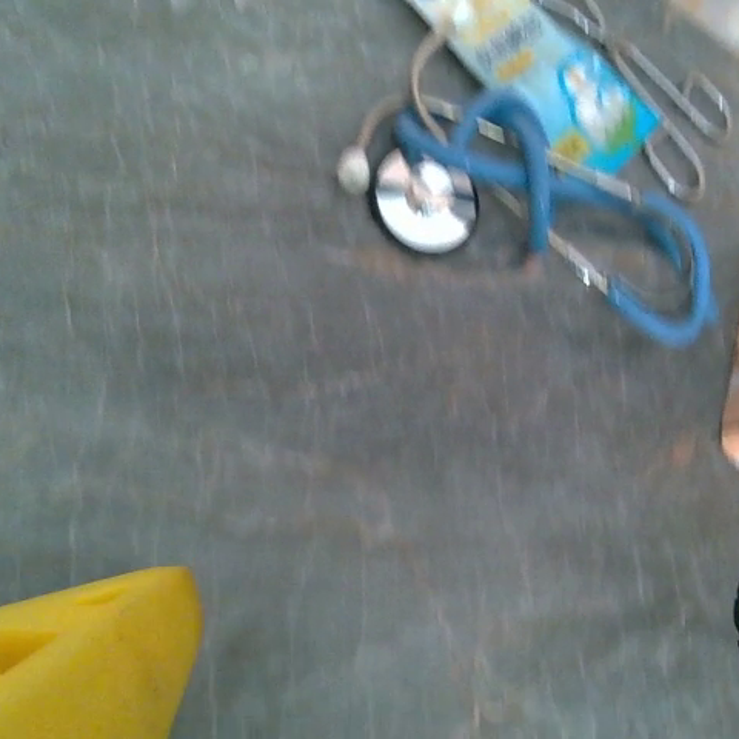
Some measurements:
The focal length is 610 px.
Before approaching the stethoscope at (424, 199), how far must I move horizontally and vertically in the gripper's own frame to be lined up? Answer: Go 0.016m left and 0.029m up.
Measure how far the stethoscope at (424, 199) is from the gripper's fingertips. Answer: About 0.178m from the stethoscope at (424, 199).
